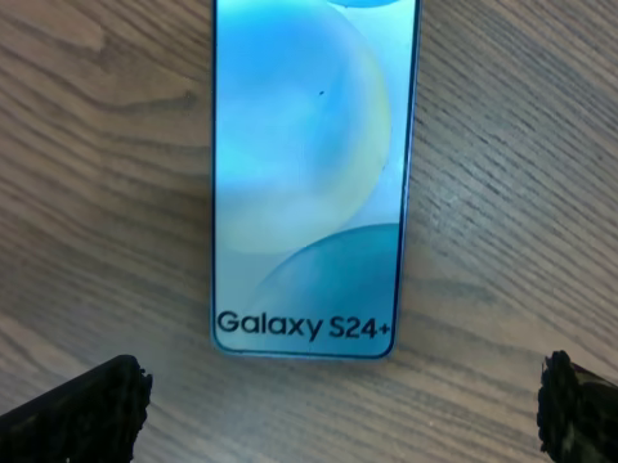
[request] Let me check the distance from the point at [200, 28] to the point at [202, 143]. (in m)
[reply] Roughly 0.044 m in a straight line.
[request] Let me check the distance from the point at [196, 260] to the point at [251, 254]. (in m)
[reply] Roughly 0.029 m in a straight line.
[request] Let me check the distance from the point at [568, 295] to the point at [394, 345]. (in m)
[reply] Roughly 0.080 m in a straight line.
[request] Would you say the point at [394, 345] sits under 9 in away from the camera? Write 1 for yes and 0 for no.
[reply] 1
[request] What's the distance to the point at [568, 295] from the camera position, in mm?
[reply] I'd say 172 mm.
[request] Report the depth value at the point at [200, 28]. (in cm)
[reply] 16.7 cm.
